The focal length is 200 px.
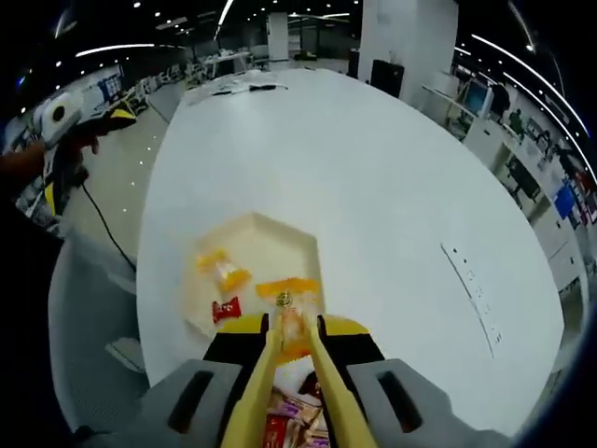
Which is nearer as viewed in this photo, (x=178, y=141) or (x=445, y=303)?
(x=445, y=303)

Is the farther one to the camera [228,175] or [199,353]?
[228,175]

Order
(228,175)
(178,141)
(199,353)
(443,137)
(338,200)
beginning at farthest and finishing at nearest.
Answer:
(443,137) > (178,141) > (228,175) > (338,200) > (199,353)

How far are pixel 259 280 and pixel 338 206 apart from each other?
7.80 inches

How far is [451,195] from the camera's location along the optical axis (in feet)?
1.295

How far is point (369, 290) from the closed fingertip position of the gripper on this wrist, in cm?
18.2

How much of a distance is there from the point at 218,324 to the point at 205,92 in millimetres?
1215

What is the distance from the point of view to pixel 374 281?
281 millimetres

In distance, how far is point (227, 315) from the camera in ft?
0.778

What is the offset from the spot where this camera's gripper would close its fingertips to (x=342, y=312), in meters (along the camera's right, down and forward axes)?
(0.056, 0.064, 0.128)

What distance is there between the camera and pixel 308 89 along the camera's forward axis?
83.7 cm

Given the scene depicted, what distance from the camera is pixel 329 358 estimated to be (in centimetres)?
6.3

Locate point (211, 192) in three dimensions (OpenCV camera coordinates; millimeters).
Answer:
(-181, -76, 396)

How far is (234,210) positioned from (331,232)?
0.609 ft

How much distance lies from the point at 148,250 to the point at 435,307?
53.4cm

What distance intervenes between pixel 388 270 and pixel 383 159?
31.8 cm

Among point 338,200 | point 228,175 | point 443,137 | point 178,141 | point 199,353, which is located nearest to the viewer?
point 199,353

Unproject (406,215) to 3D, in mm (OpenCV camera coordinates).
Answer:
(226, -26, 356)

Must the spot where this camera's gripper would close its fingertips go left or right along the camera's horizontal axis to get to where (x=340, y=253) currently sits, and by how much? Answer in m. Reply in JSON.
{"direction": "right", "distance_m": 0.062}

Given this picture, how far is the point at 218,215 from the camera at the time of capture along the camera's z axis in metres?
0.359

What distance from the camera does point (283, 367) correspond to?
21.2 cm

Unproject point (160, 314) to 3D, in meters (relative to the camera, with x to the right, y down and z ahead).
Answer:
(-0.219, 0.141, 0.245)

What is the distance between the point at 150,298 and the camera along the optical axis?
0.259 m

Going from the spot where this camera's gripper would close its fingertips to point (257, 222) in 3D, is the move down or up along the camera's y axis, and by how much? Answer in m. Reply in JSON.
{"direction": "up", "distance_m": 0.064}

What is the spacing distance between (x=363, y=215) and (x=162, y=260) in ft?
1.264

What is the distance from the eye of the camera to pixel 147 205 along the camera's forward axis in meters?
0.383

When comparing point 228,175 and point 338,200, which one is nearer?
point 338,200
